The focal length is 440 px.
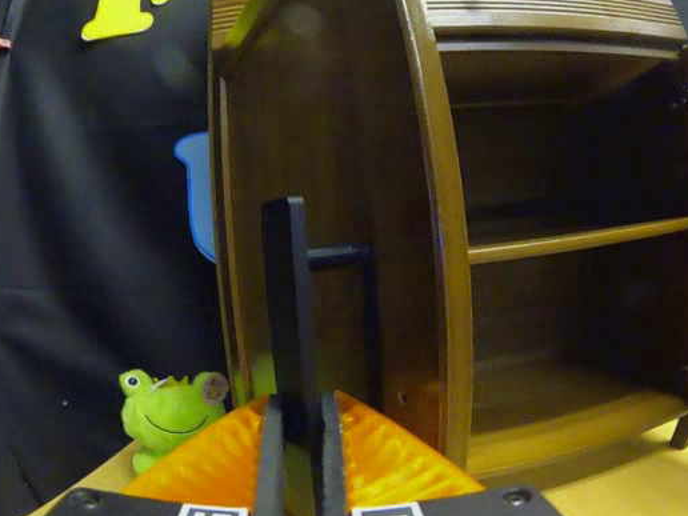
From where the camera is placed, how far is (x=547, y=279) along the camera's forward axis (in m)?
0.78

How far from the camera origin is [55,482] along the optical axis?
0.75 m

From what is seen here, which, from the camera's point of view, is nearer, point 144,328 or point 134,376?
point 134,376

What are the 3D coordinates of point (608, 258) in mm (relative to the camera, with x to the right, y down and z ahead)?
(472, 19, 658)

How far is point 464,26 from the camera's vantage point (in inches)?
13.82

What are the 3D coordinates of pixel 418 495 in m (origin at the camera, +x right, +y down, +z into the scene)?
(0.018, 0.061, 0.082)

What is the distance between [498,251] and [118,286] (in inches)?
29.41

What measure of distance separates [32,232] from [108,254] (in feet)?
0.62

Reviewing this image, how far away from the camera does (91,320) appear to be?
0.80 meters

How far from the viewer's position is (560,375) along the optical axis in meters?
0.67

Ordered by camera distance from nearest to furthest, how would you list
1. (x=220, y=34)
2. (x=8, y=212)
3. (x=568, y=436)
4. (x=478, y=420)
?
(x=220, y=34)
(x=568, y=436)
(x=478, y=420)
(x=8, y=212)

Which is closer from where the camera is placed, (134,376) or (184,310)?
(134,376)

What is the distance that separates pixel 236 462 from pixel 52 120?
960 millimetres

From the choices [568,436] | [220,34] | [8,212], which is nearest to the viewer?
[220,34]

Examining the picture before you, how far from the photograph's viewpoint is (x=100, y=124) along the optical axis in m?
0.76

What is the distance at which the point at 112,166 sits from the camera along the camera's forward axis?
0.78 m

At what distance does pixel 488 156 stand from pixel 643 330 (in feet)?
1.44

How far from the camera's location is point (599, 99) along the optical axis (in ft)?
1.86

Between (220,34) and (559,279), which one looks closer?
(220,34)

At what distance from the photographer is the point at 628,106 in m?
0.50

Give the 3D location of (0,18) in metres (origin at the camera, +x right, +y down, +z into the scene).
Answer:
(-0.845, -0.640, 0.629)

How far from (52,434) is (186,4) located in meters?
1.21

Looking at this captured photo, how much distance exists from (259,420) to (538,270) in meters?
0.77
